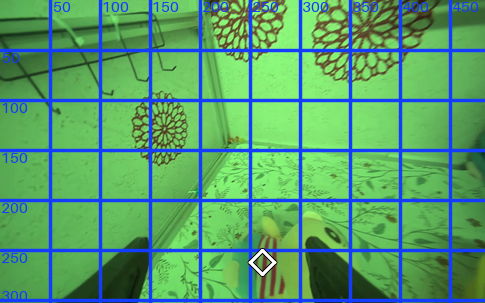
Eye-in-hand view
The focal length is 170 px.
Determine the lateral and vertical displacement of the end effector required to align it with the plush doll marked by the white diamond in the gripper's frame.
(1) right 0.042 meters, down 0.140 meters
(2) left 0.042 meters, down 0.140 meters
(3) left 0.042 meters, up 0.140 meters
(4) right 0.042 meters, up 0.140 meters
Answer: (1)
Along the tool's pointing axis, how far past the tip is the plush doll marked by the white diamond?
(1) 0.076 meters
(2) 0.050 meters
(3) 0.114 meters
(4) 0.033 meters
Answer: (1)
